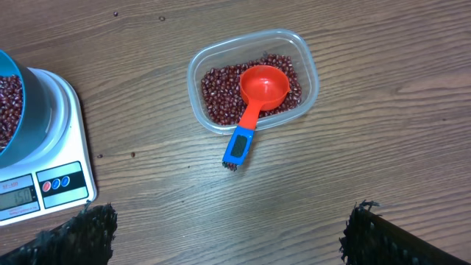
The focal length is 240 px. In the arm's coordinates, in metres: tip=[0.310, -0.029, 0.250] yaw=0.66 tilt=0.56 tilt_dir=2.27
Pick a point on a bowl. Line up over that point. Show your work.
Bowl: pixel (244, 48)
Where the gripper would land: (238, 178)
Error right in the image: about 0.009 m
Error up in the image: about 0.174 m
Image right, in the arm's axes = (cos(yaw), sin(yaw)) = (cos(0.66), sin(0.66)) = (0.790, 0.613)
Image up, in the arm's axes = (-sin(yaw), cos(yaw)) = (-0.613, 0.790)
Move = error right * image right + error up * image up = 0.009 * (0.790, 0.613) + 0.174 * (-0.613, 0.790) = (-0.100, 0.143) m
Goal = tip + move = (0.310, -0.029) + (-0.100, 0.143) = (0.210, 0.114) m
Length of the move = sqrt((-0.100)^2 + 0.143^2) = 0.174 m
Lined up before the move (within 0.02 m)? 0.174 >= 0.02, so no
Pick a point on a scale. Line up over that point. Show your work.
Scale: pixel (48, 182)
Where the gripper would land: (238, 178)
Error right in the image: about -0.276 m
Error up in the image: about -0.008 m
Image right, in the arm's axes = (cos(yaw), sin(yaw)) = (cos(0.66), sin(0.66)) = (0.790, 0.613)
Image up, in the arm's axes = (-sin(yaw), cos(yaw)) = (-0.613, 0.790)
Move = error right * image right + error up * image up = -0.276 * (0.790, 0.613) + (-0.008) * (-0.613, 0.790) = (-0.213, -0.176) m
Goal = tip + move = (0.310, -0.029) + (-0.213, -0.176) = (0.097, -0.205) m
Length of the move = sqrt((-0.213)^2 + (-0.176)^2) = 0.276 m
Lined up before the move (within 0.02 m)? 0.276 >= 0.02, so no
